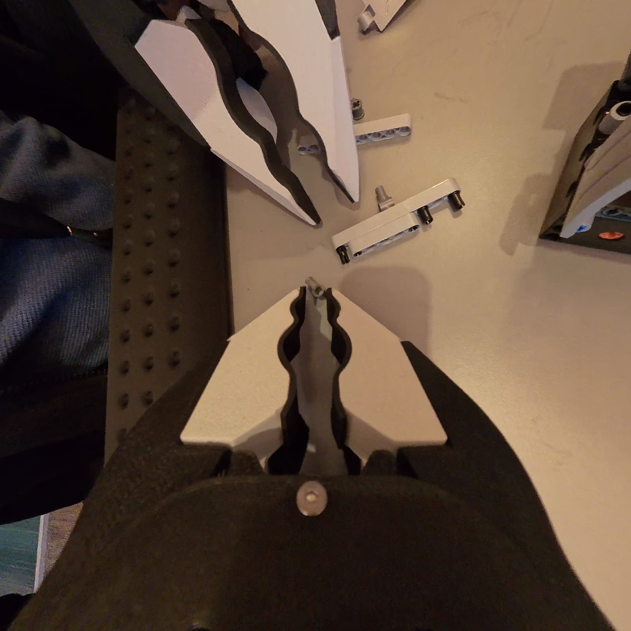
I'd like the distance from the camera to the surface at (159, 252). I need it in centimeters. It's about 18.2 cm away.
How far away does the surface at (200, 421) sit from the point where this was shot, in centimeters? Maybe 6.7 cm.
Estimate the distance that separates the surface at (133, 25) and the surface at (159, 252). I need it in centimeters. The distance is about 11.2 cm.
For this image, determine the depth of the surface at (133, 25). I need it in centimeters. Approximately 10.1 cm.
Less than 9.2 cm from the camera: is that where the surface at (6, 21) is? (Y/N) N
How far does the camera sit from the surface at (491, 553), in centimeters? Around 4.3 cm.
